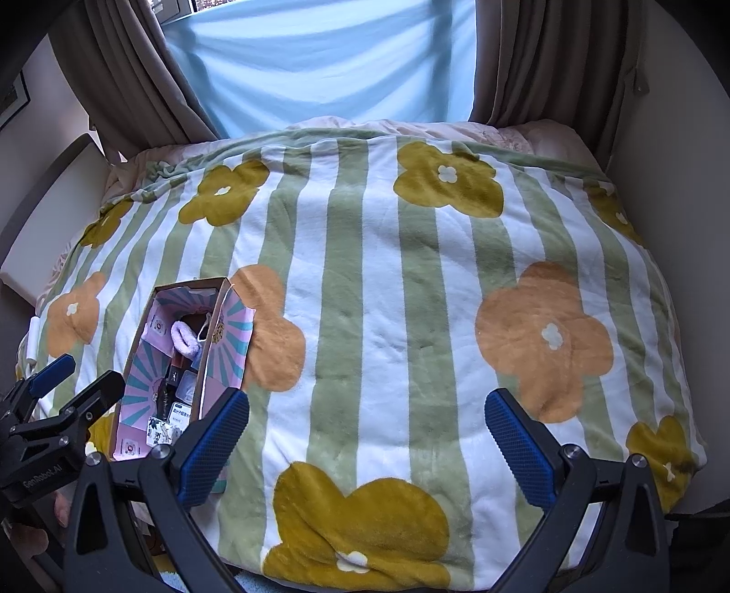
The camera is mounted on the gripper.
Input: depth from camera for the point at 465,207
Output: Close to 500mm.
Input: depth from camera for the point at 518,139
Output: Close to 620mm.
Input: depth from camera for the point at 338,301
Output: Close to 463mm.
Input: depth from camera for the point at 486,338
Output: Close to 410mm.
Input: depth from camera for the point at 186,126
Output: Close to 685mm.
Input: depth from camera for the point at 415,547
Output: Close to 235mm.
